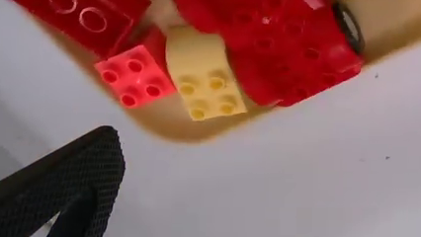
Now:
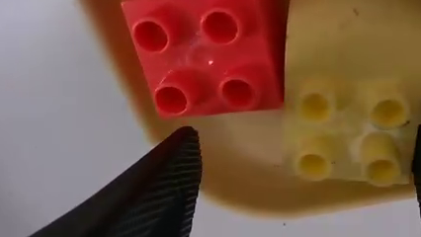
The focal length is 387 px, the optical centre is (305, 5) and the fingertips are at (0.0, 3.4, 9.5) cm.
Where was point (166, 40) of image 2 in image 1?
[116, 77]
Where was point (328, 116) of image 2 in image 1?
[194, 91]
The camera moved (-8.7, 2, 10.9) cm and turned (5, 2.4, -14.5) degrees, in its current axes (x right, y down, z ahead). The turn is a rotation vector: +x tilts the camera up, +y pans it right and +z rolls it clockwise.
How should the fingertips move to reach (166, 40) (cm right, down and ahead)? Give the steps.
Match in image 1: (116, 77)
Lens distortion: small
Without the rotation = (116, 77) rotated by (-5, -2.4, 14.5) degrees = (76, 60)
Parallax in x = 76 - 166 = -90 px
Pixels from centre = 76 - 305 = -229 px
Depth = (focal length × move right - pixels from centre × move ahead) / parallax = (387 × (-8.7) - (-229) × 10.9) / (-90) = (-3366.9 - (-2496.1)) / (-90) = -870.8 / (-90) = 9.7 cm
Right of the camera = (x - centre x) × depth / focal length = (166 - 305) × 9.7 / 387 = -3.5 cm
Down from the camera = (y - centre y) × depth / focal length = (40 - 5) × 9.7 / 387 = 0.9 cm
Offset = (right, down, depth) - fingertips = (-3.5, 0.9, 9.7) - (0.0, 3.4, 9.5) = (-3.5, -2.5, 0.2) cm
Would closing now pinch that exact spot? no
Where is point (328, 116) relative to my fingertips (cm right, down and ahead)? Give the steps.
Match in image 1: (194, 91)
Lens distortion: small
Without the rotation = (194, 91) rotated by (-5, -2.4, 14.5) degrees = (151, 94)
Parallax in x = 151 - 328 = -177 px
Pixels from centre = 151 - 305 = -154 px
Depth = (focal length × move right - pixels from centre × move ahead) / parallax = (387 × (-8.7) - (-154) × 10.9) / (-177) = (-3366.9 - (-1678.6)) / (-177) = -1688.3 / (-177) = 9.5 cm
Right of the camera = (x - centre x) × depth / focal length = (328 - 305) × 9.5 / 387 = 0.6 cm
Down from the camera = (y - centre y) × depth / focal length = (116 - 5) × 9.5 / 387 = 2.7 cm
Offset = (right, down, depth) - fingertips = (0.6, 2.7, 9.5) - (0.0, 3.4, 9.5) = (0.6, -0.7, 0.0) cm
Would closing now pinch that exact spot? yes
